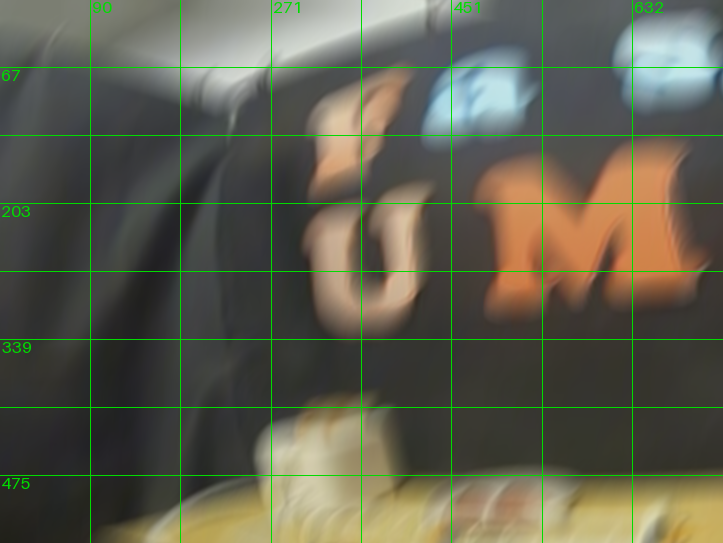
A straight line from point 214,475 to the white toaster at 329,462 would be 21 inches long.
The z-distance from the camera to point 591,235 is 31 inches.
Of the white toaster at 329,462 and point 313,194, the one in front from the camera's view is the white toaster at 329,462.
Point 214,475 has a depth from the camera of 43 inches.
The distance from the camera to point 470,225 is 36 inches.
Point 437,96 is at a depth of 40 inches.
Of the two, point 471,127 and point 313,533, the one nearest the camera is point 313,533.
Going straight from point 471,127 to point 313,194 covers 14 inches.
